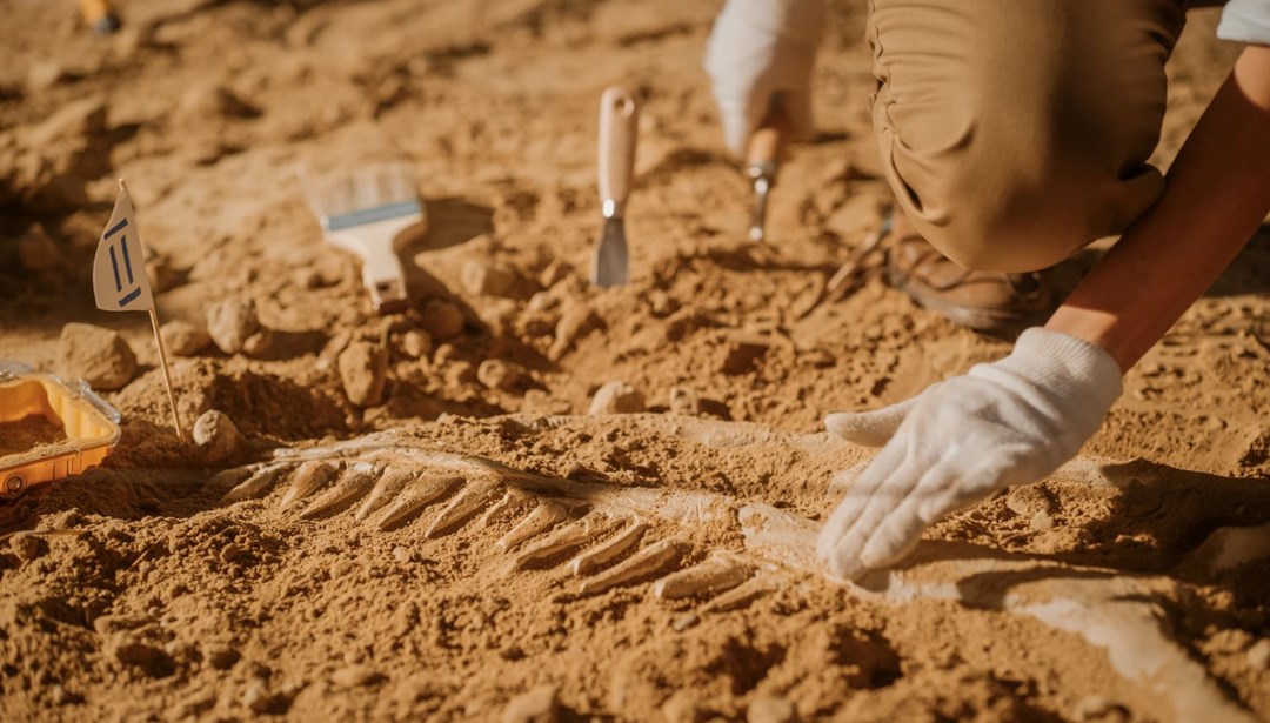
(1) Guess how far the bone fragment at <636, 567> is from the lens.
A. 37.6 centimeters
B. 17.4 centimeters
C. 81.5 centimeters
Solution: C. 81.5 centimeters
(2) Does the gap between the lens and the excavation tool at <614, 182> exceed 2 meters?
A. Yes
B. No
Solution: B. No
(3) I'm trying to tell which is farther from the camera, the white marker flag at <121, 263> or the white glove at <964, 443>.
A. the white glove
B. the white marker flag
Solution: B. the white marker flag
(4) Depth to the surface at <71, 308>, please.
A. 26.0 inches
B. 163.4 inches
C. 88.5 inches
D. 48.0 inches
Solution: D. 48.0 inches
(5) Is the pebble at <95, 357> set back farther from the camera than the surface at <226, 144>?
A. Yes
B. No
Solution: B. No
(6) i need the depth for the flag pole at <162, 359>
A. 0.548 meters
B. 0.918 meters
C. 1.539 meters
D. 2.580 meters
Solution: B. 0.918 meters
